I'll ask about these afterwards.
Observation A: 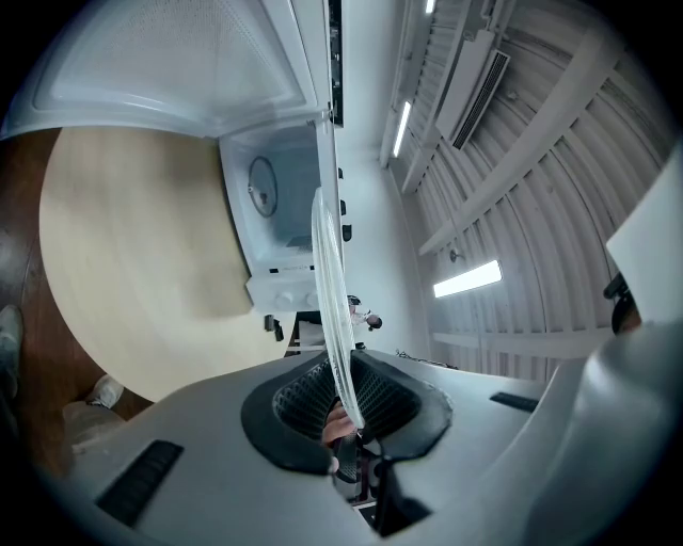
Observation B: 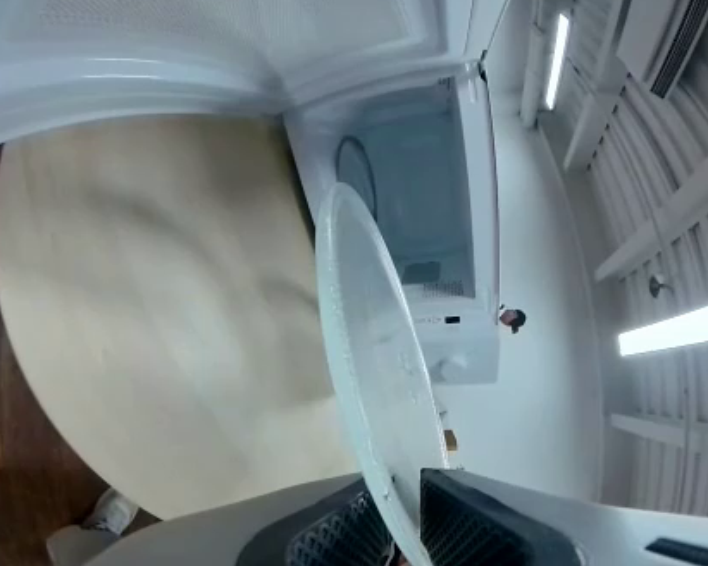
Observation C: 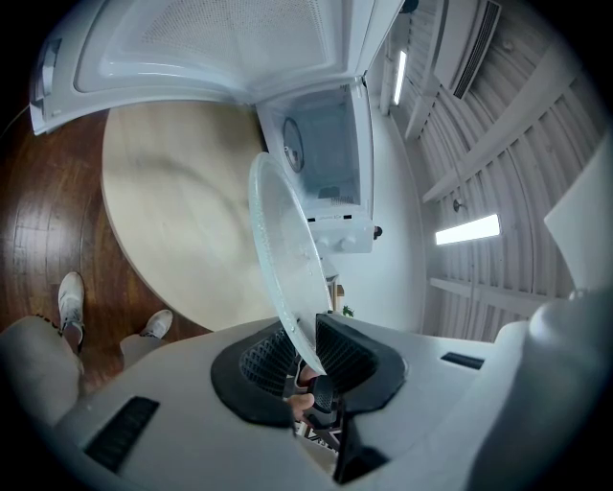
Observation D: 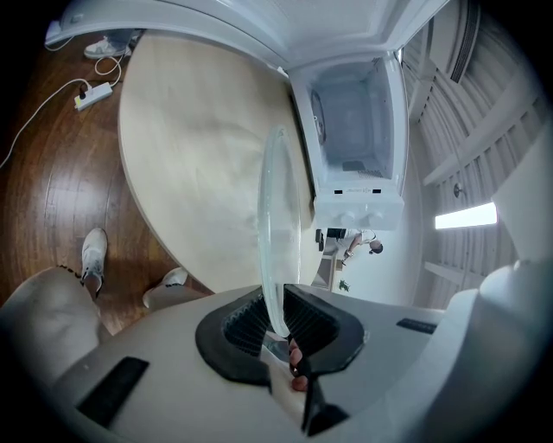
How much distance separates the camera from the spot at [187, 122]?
8 cm

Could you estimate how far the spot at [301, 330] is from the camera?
8 cm

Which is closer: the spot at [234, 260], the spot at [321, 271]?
the spot at [234, 260]

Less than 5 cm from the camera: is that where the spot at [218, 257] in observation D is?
no

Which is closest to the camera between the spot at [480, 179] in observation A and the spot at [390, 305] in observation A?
the spot at [480, 179] in observation A

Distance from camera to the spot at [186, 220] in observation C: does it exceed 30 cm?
no

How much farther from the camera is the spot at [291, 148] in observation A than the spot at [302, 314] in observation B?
8 cm

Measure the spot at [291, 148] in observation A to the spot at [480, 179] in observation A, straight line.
255 cm

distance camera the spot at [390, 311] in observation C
260 cm

